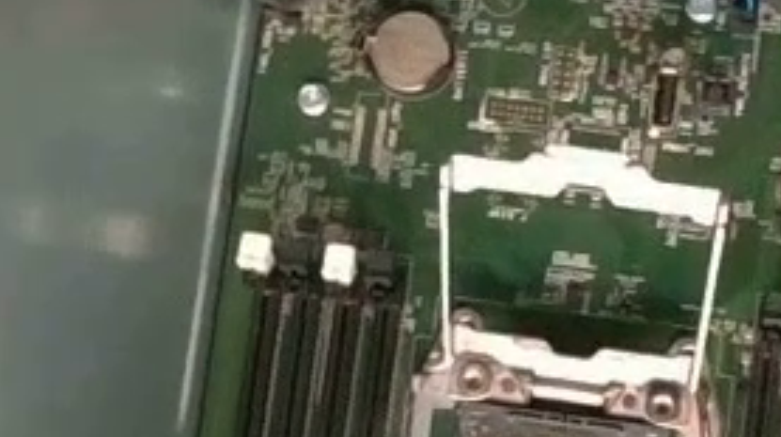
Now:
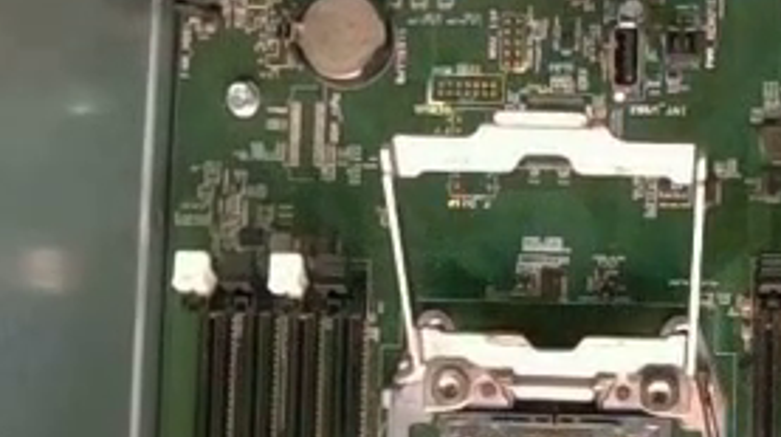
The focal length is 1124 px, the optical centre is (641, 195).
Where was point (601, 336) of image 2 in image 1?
[616, 349]
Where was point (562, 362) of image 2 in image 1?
[577, 368]
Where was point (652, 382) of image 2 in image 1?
[657, 394]
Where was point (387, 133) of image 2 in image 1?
[443, 147]
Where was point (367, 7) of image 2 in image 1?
[435, 28]
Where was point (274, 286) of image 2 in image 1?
[327, 273]
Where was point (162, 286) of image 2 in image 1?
[222, 260]
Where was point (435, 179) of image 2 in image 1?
[483, 194]
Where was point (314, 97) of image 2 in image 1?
[377, 103]
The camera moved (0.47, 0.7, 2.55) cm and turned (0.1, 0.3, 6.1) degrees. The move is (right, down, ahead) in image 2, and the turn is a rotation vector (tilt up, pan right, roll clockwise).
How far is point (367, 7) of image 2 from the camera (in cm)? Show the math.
Match in image 1: (435, 28)
Lens distortion: small
Without the rotation = (435, 28) rotated by (-0.1, -0.3, -6.1) degrees = (412, 53)
Shift in y = 53 − 7 = 46 px
Pixels from centre = 53 − 195 = -142 px
Depth = (focal length × move down − pixels from centre × move ahead) ÷ shift = (1124 × 0.7 − (-142) × 2.55) ÷ 46 = (786.8 − (-362.1)) ÷ 46 = 1148.9 ÷ 46 = 25.0 cm
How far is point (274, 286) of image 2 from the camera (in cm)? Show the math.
Match in image 1: (327, 273)
Lens distortion: small
Without the rotation = (327, 273) rotated by (-0.1, -0.3, -6.1) degrees = (331, 308)
Shift in x = 331 − 274 = 57 px
Pixels from centre = 331 − 641 = -310 px
Depth = (focal length × move right − pixels from centre × move ahead) ÷ shift = (1124 × 0.47 − (-310) × 2.55) ÷ 57 = (528.28 − (-790.5)) ÷ 57 = 1318.78 ÷ 57 = 23.1 cm
